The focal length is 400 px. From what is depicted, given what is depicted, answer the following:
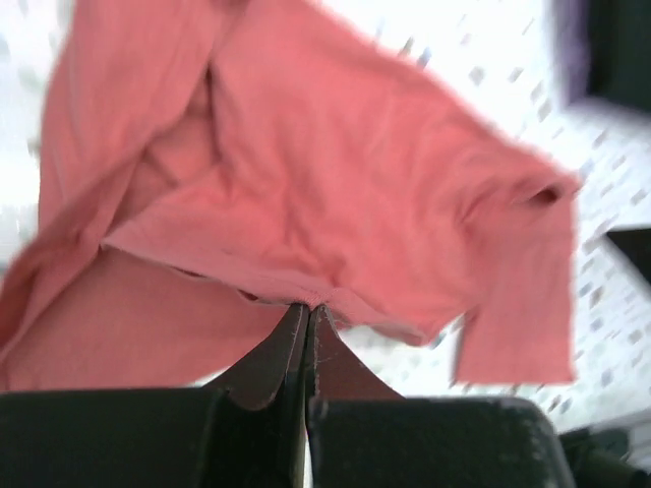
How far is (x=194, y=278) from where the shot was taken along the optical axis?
0.915ft

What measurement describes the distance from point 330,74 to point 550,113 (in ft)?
1.00

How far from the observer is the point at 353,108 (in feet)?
1.17

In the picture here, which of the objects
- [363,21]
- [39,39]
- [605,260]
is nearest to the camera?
[39,39]

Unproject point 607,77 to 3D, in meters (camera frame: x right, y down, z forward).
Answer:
(0.308, -0.190, 0.438)

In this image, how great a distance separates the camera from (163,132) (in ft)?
0.92

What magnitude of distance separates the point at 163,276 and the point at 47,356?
0.08 meters

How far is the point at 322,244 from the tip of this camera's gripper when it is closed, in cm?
17.5

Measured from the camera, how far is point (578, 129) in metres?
0.51

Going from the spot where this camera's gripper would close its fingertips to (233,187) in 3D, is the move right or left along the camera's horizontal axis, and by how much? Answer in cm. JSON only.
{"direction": "left", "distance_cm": 6.6}

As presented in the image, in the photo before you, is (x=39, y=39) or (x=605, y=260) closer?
(x=39, y=39)

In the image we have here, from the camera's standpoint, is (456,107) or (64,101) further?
(456,107)

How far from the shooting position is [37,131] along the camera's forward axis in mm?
249

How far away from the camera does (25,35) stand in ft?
0.81

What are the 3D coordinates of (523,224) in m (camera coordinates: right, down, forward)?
(0.219, -0.026, 0.452)

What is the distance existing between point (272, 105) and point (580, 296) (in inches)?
17.35

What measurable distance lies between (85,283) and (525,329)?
0.43 m

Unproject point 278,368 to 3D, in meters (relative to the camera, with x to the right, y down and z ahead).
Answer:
(-0.012, 0.026, 0.086)

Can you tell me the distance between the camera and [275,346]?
0.328ft

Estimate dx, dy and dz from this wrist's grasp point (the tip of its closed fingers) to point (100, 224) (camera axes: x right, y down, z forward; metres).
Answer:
(-0.136, -0.039, 0.095)

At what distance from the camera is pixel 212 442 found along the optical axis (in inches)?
1.44

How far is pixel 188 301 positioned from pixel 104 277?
0.06m

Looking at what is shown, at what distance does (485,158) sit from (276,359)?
0.40 m

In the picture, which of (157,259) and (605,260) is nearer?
(157,259)

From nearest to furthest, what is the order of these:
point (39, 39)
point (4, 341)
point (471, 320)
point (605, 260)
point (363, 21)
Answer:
point (4, 341)
point (39, 39)
point (363, 21)
point (471, 320)
point (605, 260)

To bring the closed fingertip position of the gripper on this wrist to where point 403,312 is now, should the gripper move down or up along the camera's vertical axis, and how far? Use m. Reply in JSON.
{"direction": "down", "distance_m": 0.036}

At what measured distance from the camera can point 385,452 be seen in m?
0.03
